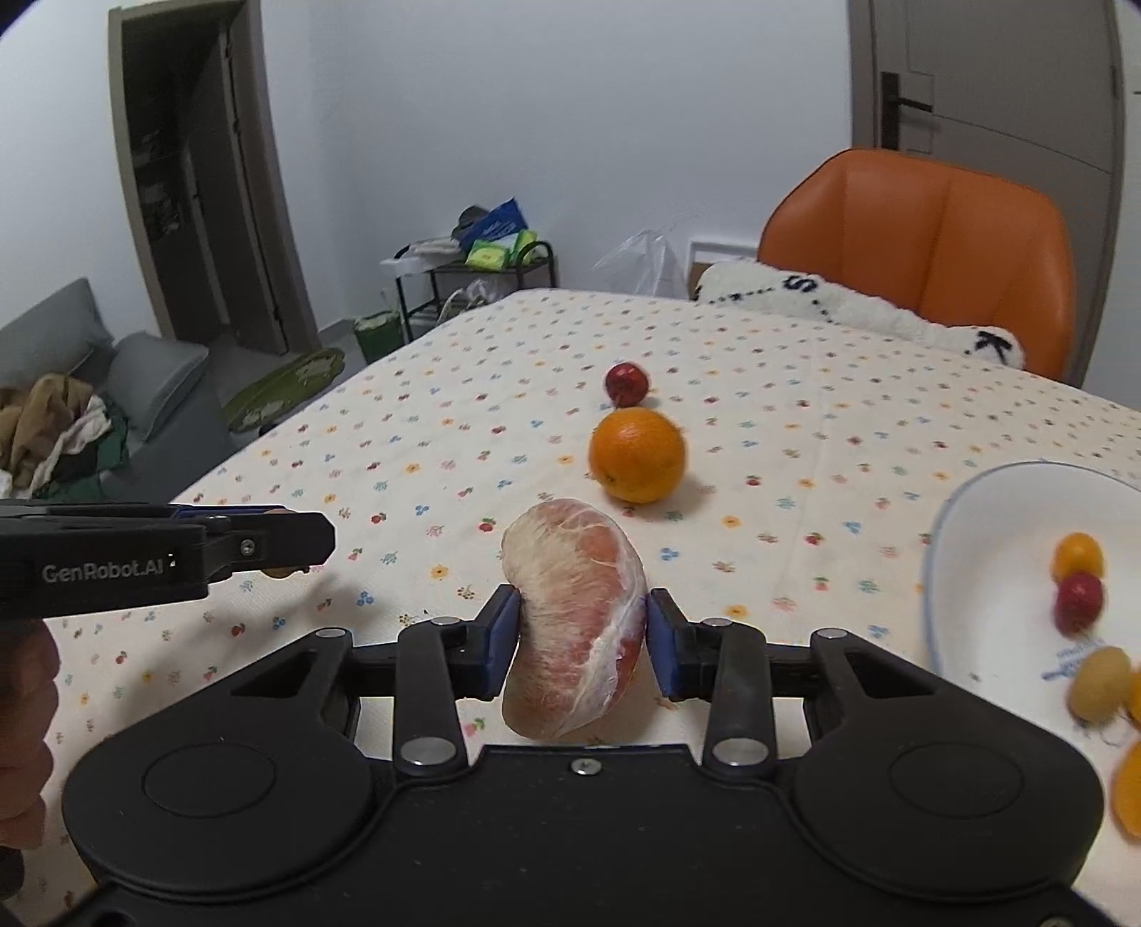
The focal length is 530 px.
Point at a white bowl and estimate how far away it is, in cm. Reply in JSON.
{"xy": [999, 541], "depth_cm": 16.6}
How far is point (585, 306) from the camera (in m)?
0.464
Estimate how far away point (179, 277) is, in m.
2.719
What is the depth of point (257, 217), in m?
2.093
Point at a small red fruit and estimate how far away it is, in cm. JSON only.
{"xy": [626, 383], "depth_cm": 30.0}
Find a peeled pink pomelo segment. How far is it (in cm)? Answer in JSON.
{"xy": [574, 612], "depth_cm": 12.5}
